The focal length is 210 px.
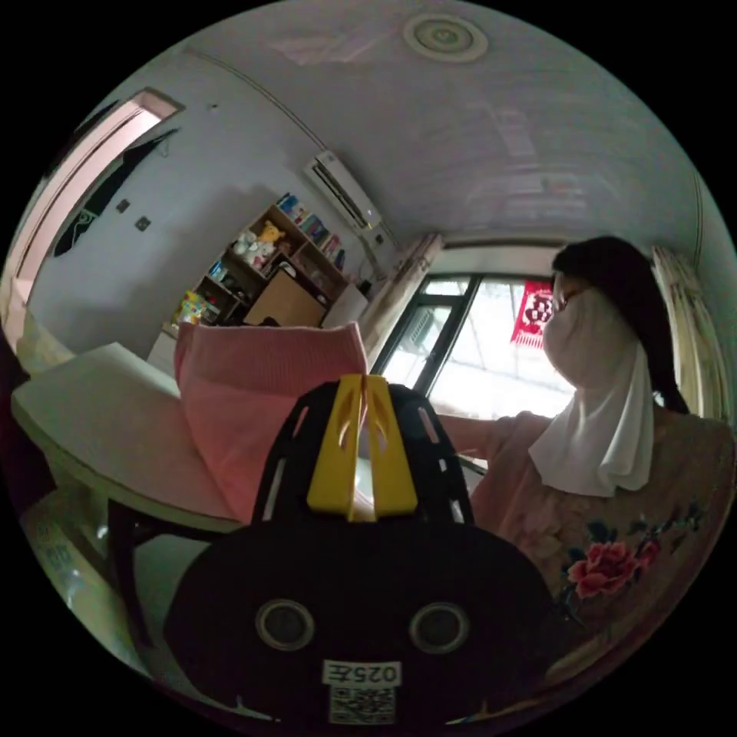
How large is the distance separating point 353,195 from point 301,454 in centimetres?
209.6

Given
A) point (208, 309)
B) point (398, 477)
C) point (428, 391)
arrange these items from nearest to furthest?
point (398, 477) → point (208, 309) → point (428, 391)

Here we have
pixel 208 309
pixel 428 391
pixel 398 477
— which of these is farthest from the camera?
pixel 428 391

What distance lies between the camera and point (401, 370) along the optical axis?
1.834 metres

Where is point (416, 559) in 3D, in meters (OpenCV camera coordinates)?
(0.011, 0.045, 0.041)

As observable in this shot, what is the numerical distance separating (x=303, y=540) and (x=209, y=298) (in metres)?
1.623

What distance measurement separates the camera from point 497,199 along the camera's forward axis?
1.120m

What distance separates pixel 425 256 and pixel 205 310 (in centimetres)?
173.0

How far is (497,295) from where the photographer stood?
1.695 m

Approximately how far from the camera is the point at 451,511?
0.057 m

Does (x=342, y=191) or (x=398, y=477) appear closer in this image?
(x=398, y=477)

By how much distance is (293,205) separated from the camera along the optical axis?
4.079 feet

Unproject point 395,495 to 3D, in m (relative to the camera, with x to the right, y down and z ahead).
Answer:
(0.008, 0.038, 0.063)

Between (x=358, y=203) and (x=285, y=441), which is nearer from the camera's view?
(x=285, y=441)

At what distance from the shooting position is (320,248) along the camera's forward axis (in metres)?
1.482

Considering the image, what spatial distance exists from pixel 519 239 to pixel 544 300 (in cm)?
52.6

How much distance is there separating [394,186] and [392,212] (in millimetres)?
304

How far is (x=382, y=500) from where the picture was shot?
0.062m

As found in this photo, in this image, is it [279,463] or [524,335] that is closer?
[279,463]

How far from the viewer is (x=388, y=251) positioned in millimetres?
2034

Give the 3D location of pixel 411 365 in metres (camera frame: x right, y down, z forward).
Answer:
(0.334, -0.094, 1.804)

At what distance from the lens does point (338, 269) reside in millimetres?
1606

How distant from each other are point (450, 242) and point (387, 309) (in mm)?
967
